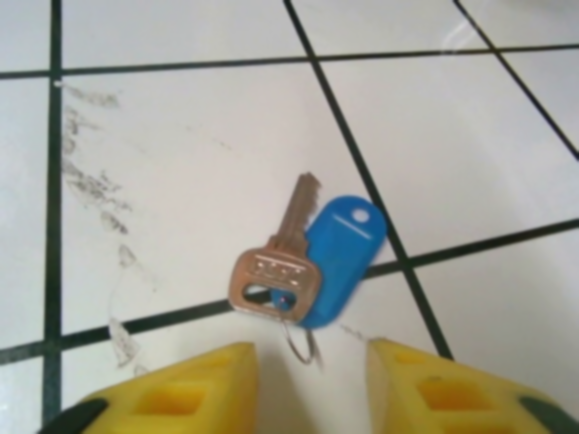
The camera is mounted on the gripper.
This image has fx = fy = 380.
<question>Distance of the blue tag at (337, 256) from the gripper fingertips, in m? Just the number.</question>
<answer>0.034</answer>
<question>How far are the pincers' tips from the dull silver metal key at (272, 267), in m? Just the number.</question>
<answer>0.029</answer>
